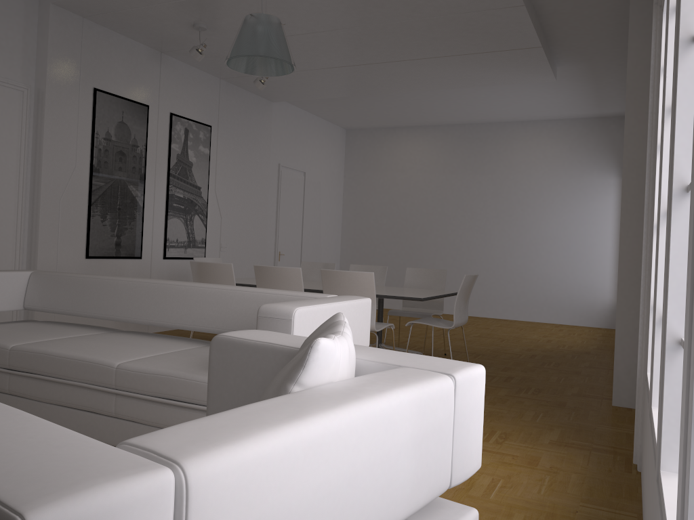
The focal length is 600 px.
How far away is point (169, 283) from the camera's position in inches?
139

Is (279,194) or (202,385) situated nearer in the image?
(202,385)

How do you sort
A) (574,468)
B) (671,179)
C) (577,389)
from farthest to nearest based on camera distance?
(577,389) > (574,468) > (671,179)

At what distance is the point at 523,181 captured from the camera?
1052cm

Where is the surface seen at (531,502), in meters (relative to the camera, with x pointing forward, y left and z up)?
(2.69, -0.83, -1.14)

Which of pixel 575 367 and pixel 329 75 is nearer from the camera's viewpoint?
pixel 575 367

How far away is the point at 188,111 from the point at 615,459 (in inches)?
244

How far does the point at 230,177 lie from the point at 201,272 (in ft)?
10.4

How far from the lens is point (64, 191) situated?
597cm

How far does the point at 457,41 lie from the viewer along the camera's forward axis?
6.28 m

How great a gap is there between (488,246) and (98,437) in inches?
346

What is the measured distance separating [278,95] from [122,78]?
2744mm

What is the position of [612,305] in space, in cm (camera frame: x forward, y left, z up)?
(986, -435, -95)

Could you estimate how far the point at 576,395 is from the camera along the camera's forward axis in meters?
4.86

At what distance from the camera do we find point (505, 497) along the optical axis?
2735mm

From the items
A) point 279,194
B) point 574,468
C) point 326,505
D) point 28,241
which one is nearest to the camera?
point 326,505

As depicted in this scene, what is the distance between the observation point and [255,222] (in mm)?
9006

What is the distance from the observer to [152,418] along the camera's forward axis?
8.85 ft

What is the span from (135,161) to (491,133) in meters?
6.48

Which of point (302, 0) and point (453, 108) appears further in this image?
point (453, 108)

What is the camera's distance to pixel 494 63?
695 cm

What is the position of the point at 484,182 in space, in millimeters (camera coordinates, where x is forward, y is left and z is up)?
(10806, -2480, 1169)

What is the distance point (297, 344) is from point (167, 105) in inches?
248
